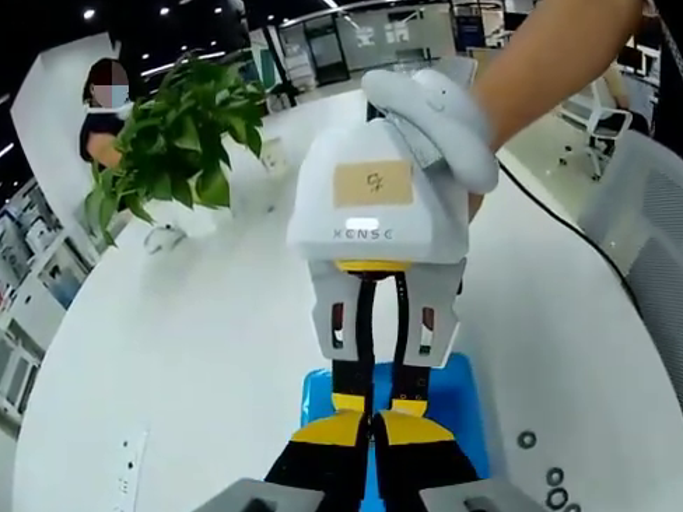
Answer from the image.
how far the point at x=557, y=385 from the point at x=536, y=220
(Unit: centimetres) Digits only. 24.0
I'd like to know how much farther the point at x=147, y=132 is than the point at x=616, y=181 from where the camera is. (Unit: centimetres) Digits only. 13.3
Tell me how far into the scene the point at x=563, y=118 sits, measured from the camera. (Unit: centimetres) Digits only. 159.6
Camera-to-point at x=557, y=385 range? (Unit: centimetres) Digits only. 18.3
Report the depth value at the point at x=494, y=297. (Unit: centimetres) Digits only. 27.3
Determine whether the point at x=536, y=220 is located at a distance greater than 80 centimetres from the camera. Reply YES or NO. NO
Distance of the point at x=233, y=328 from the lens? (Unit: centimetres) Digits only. 34.4
